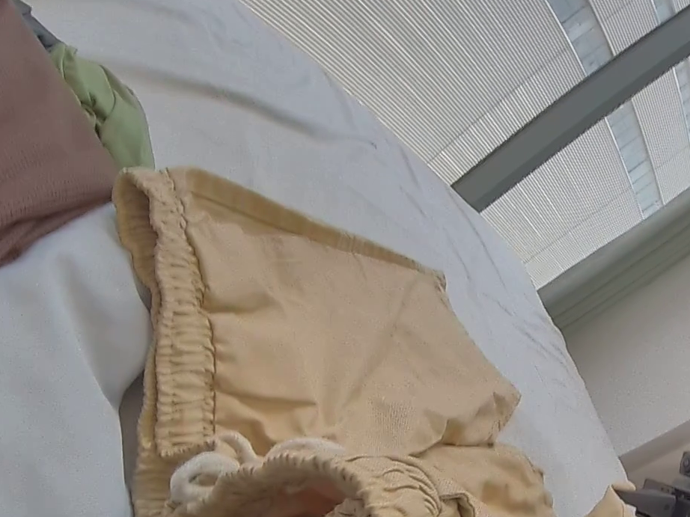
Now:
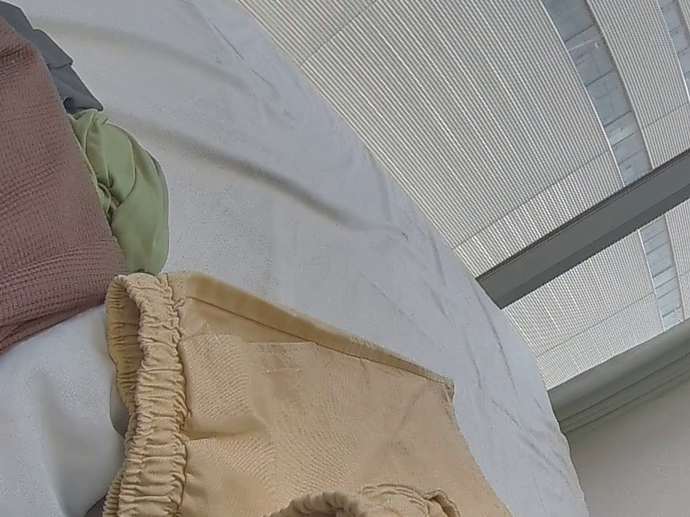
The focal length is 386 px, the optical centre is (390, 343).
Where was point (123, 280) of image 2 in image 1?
[128, 173]
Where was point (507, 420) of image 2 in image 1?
[499, 312]
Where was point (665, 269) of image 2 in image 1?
[640, 164]
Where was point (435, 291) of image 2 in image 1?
[411, 196]
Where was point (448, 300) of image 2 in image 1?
[426, 203]
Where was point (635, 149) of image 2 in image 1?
[597, 43]
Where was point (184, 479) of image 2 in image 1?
[214, 349]
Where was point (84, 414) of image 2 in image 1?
[111, 289]
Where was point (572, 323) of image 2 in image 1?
[551, 221]
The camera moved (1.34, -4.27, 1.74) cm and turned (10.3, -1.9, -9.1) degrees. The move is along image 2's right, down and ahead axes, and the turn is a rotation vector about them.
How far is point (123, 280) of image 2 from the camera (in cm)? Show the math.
In image 1: (128, 173)
Lens distortion: too large to triangulate
Depth ≈ 15.6 cm
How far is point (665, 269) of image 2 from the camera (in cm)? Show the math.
In image 1: (640, 164)
Lens distortion: too large to triangulate
Depth ≈ 148.1 cm
